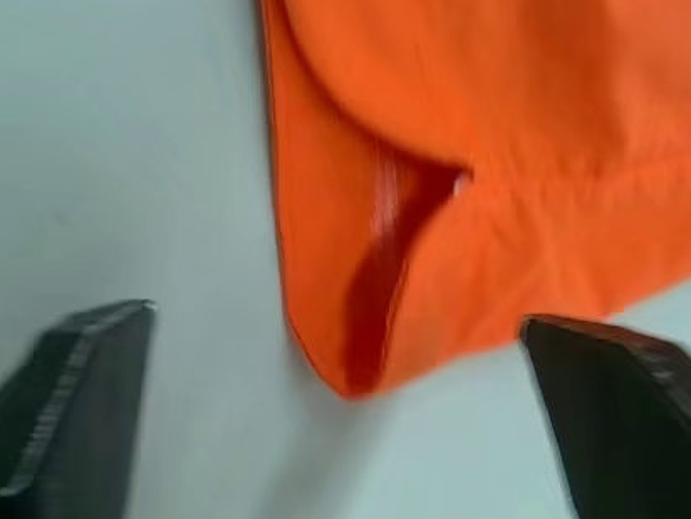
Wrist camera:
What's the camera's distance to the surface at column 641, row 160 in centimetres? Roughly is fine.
18

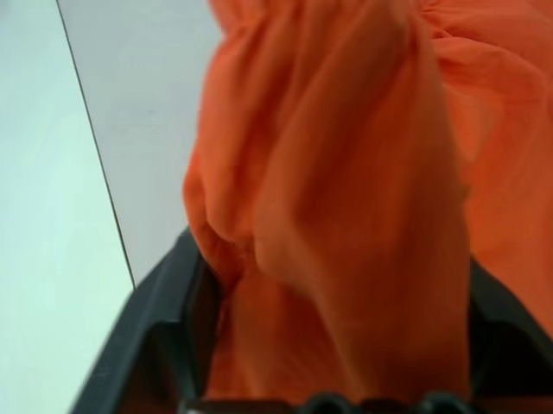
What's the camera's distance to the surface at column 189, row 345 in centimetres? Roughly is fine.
6

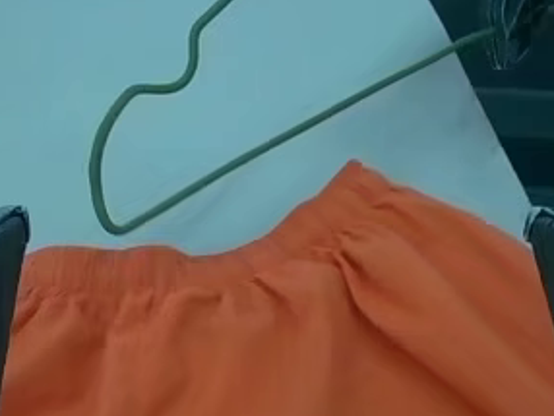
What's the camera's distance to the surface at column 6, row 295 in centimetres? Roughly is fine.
9

